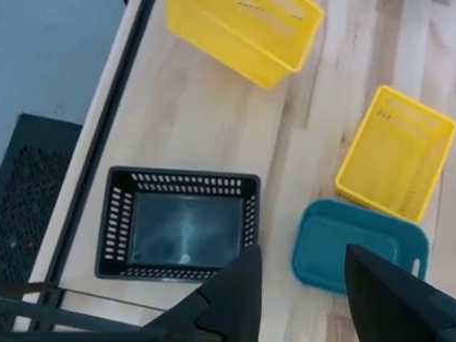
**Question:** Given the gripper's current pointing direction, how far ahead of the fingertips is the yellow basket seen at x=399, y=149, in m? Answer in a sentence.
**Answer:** Along where the gripper points, the separation between its tips and the yellow basket seen at x=399, y=149 is 0.401 metres.

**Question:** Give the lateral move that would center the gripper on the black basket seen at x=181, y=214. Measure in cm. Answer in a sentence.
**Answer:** Lining my fingers up with the black basket seen at x=181, y=214 takes a sideways move of 11.6 centimetres left.

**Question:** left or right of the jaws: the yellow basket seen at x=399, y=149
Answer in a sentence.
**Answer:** To center on the yellow basket seen at x=399, y=149, the arm must translate right.

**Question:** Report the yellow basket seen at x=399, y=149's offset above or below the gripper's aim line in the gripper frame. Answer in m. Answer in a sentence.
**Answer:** The up/down offset of the yellow basket seen at x=399, y=149 from the tool axis, in the gripper's frame, is 0.048 metres down.

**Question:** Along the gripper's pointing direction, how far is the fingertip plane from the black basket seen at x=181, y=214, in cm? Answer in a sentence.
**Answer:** Moving straight along its axis, the tool tip reaches the level of the black basket seen at x=181, y=214 after 28.8 centimetres.

